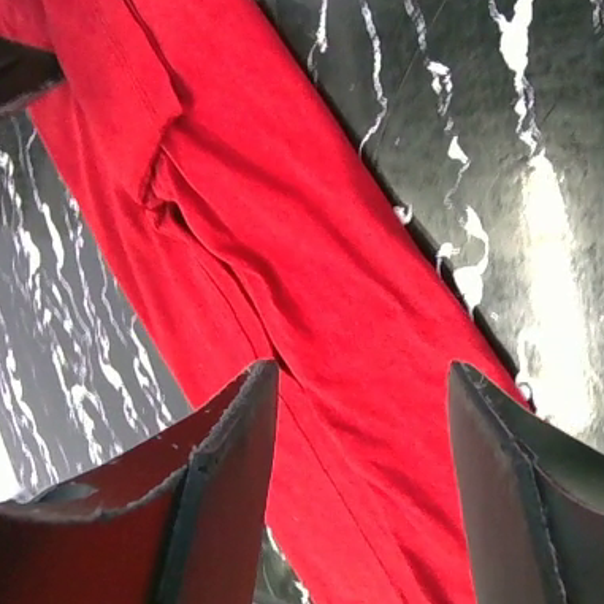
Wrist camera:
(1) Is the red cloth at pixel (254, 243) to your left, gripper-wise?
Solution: yes
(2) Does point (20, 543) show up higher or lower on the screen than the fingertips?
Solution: lower
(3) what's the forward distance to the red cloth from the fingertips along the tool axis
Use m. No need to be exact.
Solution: 0.17 m
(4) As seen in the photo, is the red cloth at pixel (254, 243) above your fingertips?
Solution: yes
